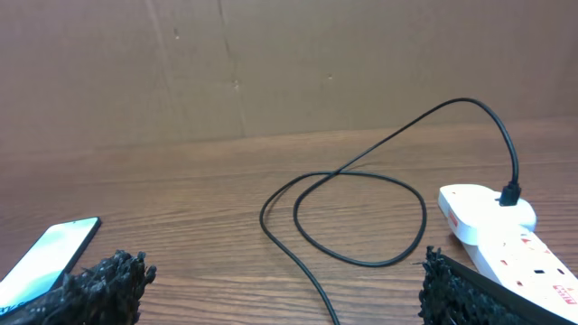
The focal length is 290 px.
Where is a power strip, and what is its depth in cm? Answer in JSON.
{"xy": [515, 260], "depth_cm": 26.4}
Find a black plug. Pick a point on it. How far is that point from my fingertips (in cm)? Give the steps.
Where the fingertips would meet: at (285, 268), depth: about 9.5 cm
Black plug: at (512, 190), depth: about 27.2 cm
Forward = object depth - fingertip depth = 27.2 - 9.5 = 17.7 cm
Right of the fingertips: about 21.2 cm
Down from the fingertips: about -0.7 cm
Total distance = sqrt(forward^2 + right^2 + down^2) = sqrt(17.7^2 + 21.2^2 + (-0.7)^2) = 27.6 cm
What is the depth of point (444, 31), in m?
0.521
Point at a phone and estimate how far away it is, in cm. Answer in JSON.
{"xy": [49, 260], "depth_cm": 36.6}
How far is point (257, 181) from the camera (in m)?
0.488
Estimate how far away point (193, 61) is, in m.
0.595
